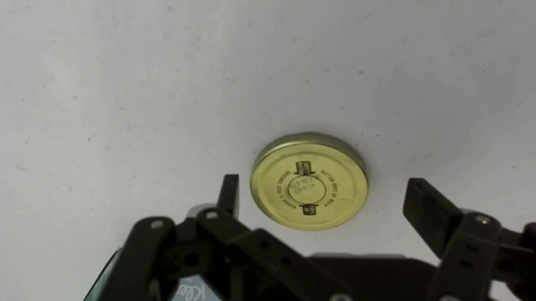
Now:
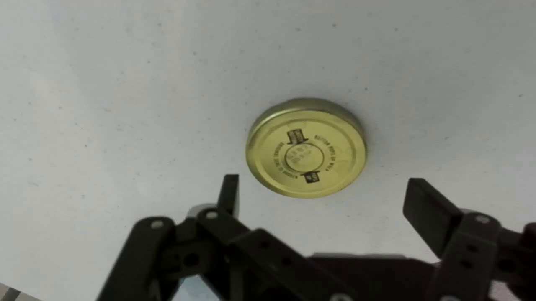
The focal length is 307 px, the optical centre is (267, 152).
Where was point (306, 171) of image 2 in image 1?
[305, 203]
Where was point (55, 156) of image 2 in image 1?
[54, 144]
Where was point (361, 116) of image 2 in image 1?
[368, 159]
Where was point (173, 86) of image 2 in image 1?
[194, 98]
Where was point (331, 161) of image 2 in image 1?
[332, 197]
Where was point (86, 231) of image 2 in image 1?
[63, 226]
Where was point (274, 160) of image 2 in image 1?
[277, 187]
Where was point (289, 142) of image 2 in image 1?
[296, 172]
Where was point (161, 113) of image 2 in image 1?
[175, 121]
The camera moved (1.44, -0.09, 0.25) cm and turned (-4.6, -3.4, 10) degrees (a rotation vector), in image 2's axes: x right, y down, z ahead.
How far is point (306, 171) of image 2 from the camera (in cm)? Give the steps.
Same point in image 1: (305, 203)
Lens distortion: small
Without the rotation = (305, 203) rotated by (4.6, 3.4, -10) degrees = (329, 170)
Shift in x = 329 - 306 = 23 px
Pixels from centre = 329 - 267 = 62 px
Depth = (focal length × move right - pixels from centre × move ahead) / shift = (307 × 1.44 - 62 × 0.25) / 23 = (442.08 - 15.5) / 23 = 426.58 / 23 = 18.5 cm
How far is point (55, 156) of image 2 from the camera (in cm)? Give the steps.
Same point in image 1: (54, 144)
Lens distortion: small
Without the rotation = (54, 144) rotated by (4.6, 3.4, -10) degrees = (79, 154)
Shift in x = 79 - 55 = 24 px
Pixels from centre = 79 - 267 = -188 px
Depth = (focal length × move right - pixels from centre × move ahead) / shift = (307 × 1.44 - (-188) × 0.25) / 24 = (442.08 - (-47)) / 24 = 489.08 / 24 = 20.4 cm
